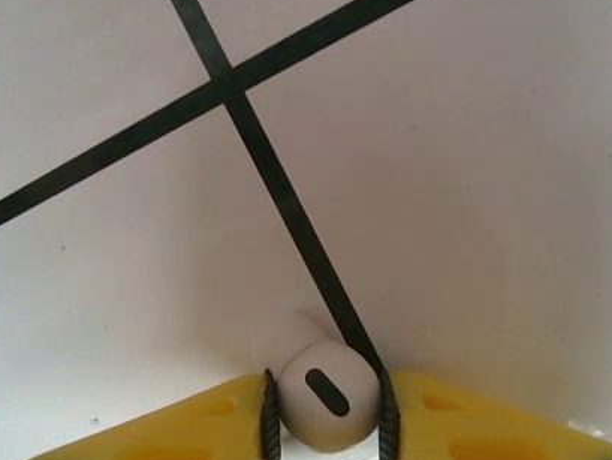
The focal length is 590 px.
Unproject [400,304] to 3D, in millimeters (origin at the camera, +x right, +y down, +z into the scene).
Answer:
(15, 11, 93)

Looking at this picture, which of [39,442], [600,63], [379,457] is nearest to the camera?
[600,63]

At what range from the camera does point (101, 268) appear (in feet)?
0.344

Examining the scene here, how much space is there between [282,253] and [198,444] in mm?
33

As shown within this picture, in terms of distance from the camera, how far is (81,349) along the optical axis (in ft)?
0.364

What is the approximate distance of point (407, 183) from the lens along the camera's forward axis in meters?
0.087

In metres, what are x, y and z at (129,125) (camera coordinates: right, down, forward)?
(-0.029, -0.017, 0.095)

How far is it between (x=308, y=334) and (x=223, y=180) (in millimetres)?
29

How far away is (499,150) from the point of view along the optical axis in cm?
8.2

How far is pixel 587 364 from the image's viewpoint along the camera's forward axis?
0.288ft

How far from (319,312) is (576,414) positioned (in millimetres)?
42

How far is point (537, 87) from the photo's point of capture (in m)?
0.078

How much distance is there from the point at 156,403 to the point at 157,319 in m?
0.017

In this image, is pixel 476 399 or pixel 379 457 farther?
pixel 379 457

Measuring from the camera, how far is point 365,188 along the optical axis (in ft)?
0.290

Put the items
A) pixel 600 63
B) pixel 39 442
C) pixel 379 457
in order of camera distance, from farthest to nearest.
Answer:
pixel 39 442 → pixel 379 457 → pixel 600 63

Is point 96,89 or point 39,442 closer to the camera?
point 96,89

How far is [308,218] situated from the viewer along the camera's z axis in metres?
0.092

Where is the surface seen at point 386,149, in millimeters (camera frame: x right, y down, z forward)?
(12, -12, 86)

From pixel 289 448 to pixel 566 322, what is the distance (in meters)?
0.051

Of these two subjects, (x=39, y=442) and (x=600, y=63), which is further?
(x=39, y=442)

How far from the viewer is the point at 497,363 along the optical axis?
0.299 ft
